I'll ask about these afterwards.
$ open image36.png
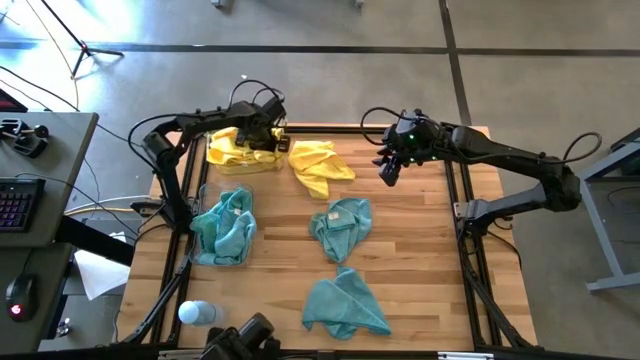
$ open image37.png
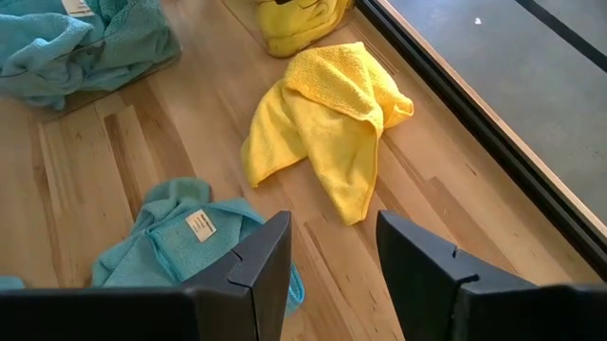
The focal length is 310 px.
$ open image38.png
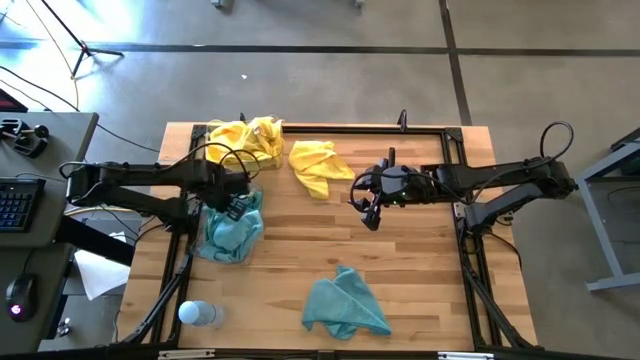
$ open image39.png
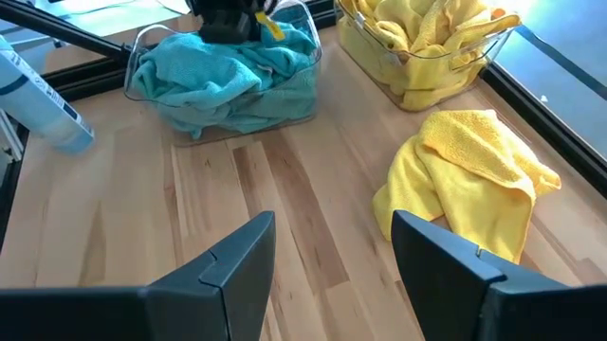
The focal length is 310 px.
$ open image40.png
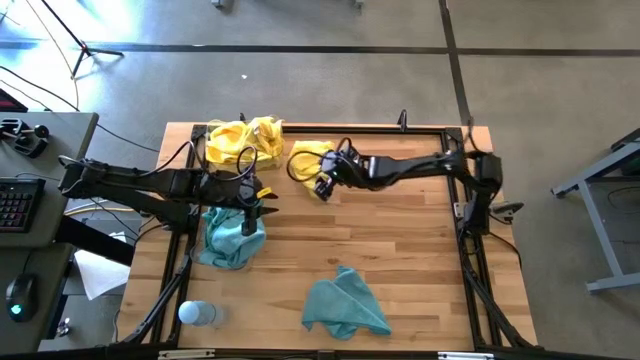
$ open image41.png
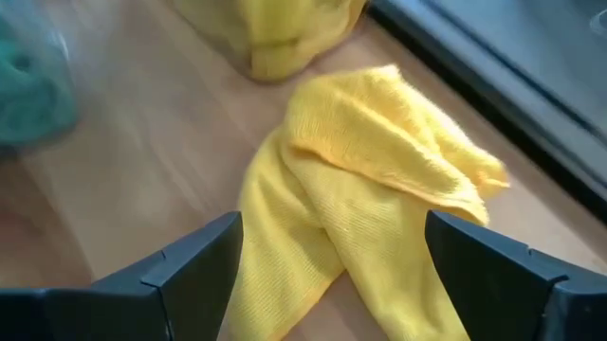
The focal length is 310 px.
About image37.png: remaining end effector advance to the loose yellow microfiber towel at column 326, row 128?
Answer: 267 mm
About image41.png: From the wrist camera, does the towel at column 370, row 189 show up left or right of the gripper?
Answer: right
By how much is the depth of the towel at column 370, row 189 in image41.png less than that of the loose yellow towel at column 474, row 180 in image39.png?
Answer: 153 mm
